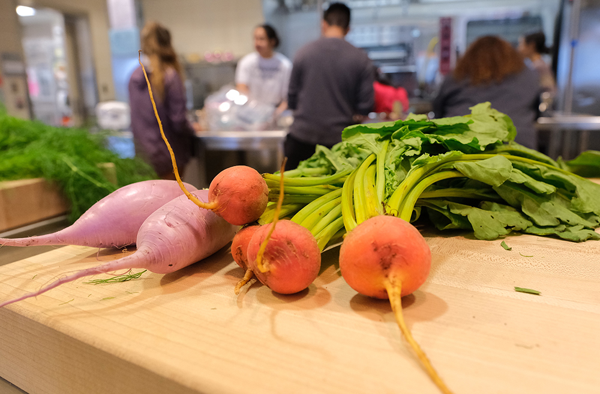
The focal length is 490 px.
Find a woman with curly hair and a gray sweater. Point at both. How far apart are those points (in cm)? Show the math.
Woman with curly hair: at (493, 86), depth ≈ 268.8 cm
Gray sweater: at (328, 90), depth ≈ 290.9 cm
Gap across the image ≈ 89.2 cm
Depth gap = 290.9 - 268.8 = 22.1 cm
Straight-line distance = √(gap across the image² + depth gap²) = √(89.2² + 22.1²) = 91.9 cm
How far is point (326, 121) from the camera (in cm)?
294.0
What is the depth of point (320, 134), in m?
2.964
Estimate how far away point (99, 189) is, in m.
1.712
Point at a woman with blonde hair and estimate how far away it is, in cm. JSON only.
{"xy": [165, 104], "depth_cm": 314.2}
